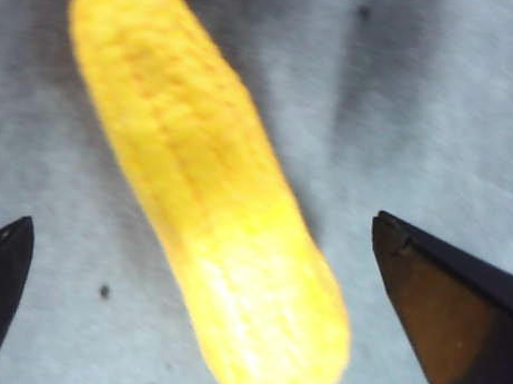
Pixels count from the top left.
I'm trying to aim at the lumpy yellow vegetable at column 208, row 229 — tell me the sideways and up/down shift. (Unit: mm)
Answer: Getting the TCP in line with the lumpy yellow vegetable at column 208, row 229 takes 1 millimetre right and 6 millimetres up.
